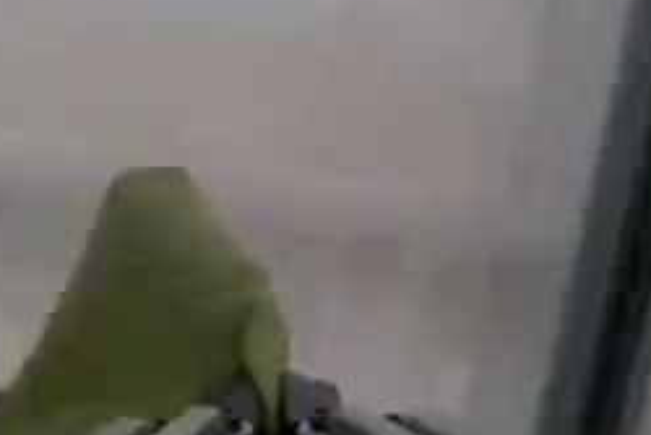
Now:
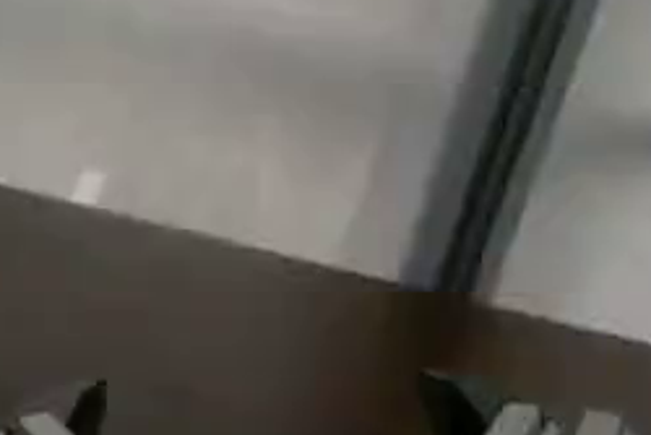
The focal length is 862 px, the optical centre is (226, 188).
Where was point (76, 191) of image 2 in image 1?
hidden
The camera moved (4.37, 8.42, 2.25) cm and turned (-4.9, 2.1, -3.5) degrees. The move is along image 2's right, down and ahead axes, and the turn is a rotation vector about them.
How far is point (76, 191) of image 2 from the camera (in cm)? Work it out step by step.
Match in image 1: hidden, so can't triangulate
Depth ≈ 81.1 cm
